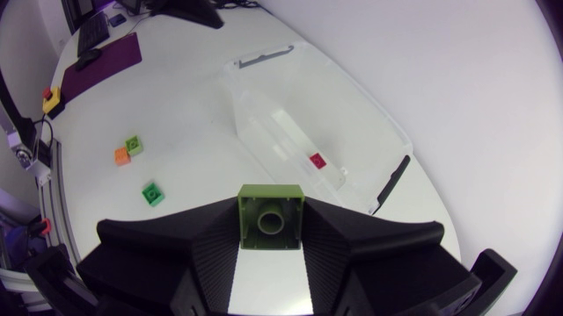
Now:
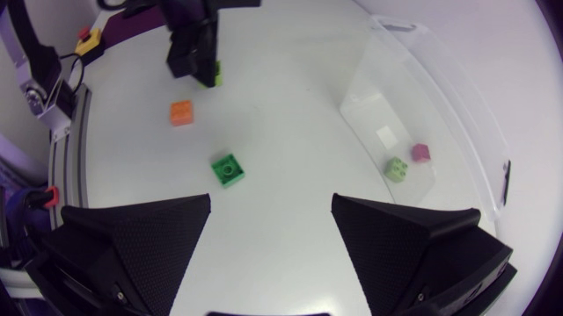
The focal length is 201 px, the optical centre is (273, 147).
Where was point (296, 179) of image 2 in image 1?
[201, 196]
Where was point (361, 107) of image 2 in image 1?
[247, 132]
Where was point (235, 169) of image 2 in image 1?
[156, 193]
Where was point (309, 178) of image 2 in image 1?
[210, 194]
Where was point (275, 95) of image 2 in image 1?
[186, 131]
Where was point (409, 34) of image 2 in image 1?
[289, 55]
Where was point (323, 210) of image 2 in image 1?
hidden
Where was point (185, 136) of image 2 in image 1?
[125, 172]
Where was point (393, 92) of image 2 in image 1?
[254, 121]
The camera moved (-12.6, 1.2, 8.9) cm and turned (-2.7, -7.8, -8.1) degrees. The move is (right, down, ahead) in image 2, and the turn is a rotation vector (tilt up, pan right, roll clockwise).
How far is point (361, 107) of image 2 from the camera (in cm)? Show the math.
In image 1: (247, 132)
Lens distortion: too large to triangulate
Depth ~ 27.8 cm
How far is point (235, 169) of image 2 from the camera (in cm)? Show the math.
In image 1: (156, 193)
Lens distortion: too large to triangulate
Depth ~ 25.2 cm
